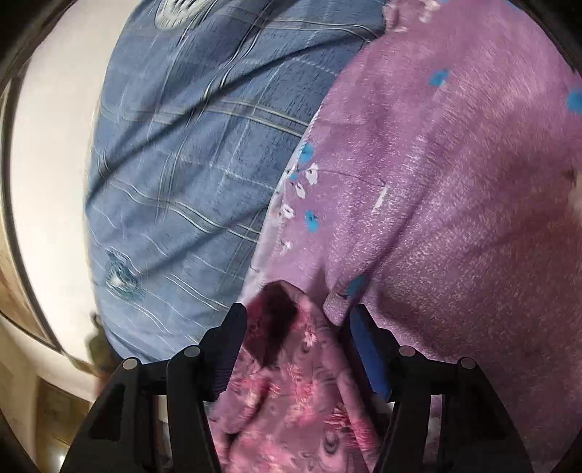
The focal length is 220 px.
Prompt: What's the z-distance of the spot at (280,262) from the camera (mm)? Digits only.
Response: 274

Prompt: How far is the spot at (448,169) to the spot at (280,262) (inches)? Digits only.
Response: 8.5

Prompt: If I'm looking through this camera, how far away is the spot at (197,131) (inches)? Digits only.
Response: 9.0

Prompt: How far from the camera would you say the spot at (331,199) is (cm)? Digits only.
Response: 18.4

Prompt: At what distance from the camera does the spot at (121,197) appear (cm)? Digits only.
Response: 28.5

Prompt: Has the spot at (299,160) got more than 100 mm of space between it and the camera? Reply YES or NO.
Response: YES

